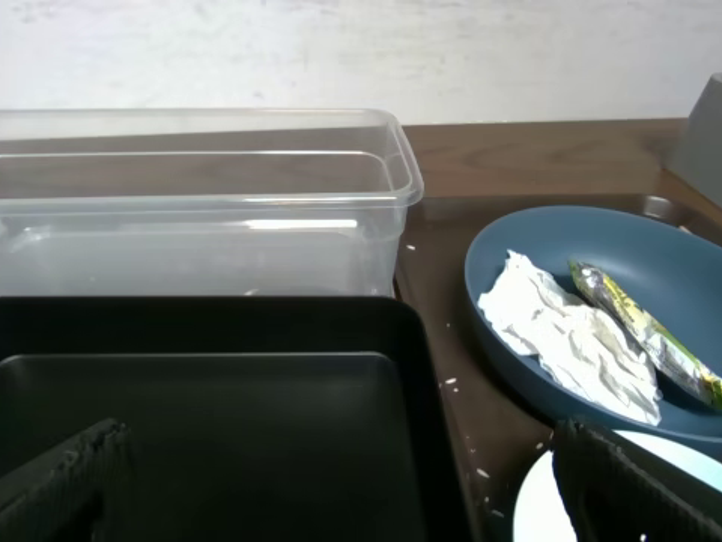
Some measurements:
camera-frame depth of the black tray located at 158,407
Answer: about 27.0 cm
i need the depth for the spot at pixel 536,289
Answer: about 33.3 cm
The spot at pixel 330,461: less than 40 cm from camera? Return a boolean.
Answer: true
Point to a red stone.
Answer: can't see any red stone
